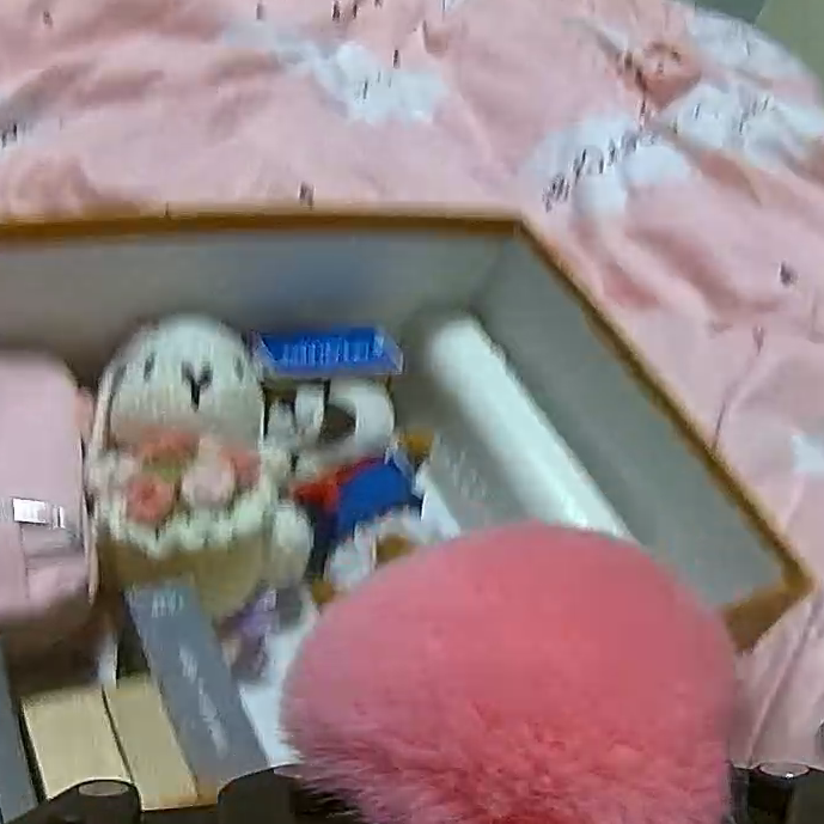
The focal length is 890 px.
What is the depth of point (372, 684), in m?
0.105
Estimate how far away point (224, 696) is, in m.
0.248
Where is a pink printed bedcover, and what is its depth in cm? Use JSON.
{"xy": [184, 58], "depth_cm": 56.2}
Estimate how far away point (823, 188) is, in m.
0.768
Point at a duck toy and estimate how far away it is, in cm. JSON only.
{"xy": [352, 488], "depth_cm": 34.0}
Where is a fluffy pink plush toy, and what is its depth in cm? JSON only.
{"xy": [519, 715], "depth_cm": 10.0}
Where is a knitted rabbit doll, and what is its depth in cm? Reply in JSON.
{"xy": [184, 440], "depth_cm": 28.7}
